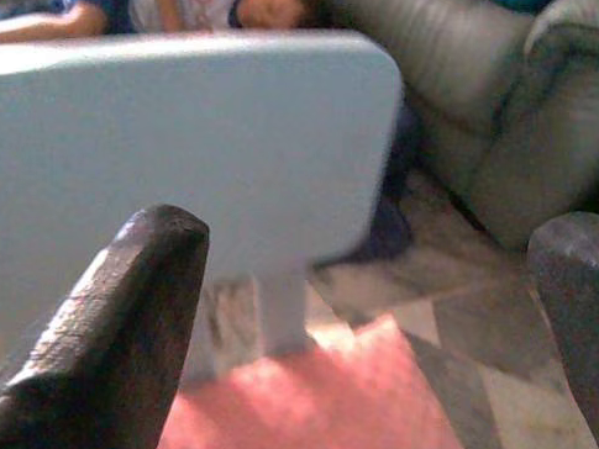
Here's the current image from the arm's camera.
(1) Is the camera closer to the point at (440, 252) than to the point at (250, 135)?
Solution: no
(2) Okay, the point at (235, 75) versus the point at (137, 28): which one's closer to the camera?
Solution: the point at (235, 75)
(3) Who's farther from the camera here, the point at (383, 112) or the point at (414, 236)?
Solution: the point at (414, 236)
